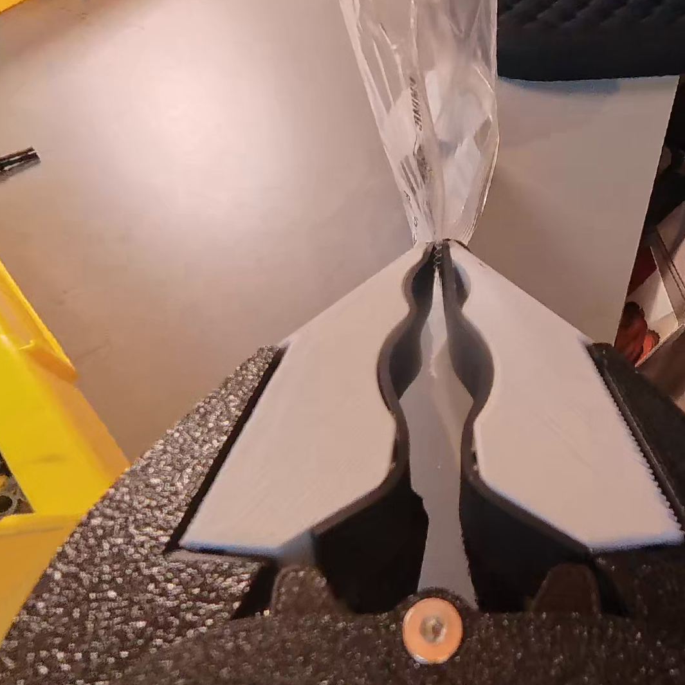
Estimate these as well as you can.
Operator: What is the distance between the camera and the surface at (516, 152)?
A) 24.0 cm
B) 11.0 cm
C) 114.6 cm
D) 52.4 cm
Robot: A) 24.0 cm
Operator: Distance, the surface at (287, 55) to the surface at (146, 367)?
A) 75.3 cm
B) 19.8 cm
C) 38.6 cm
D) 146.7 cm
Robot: B) 19.8 cm
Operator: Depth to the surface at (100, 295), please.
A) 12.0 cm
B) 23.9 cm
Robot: B) 23.9 cm
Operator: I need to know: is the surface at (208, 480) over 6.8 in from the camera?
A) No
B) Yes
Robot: A) No
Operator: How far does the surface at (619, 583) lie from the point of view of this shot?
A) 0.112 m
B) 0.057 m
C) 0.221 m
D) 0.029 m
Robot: B) 0.057 m
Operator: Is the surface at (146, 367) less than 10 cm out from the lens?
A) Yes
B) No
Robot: B) No
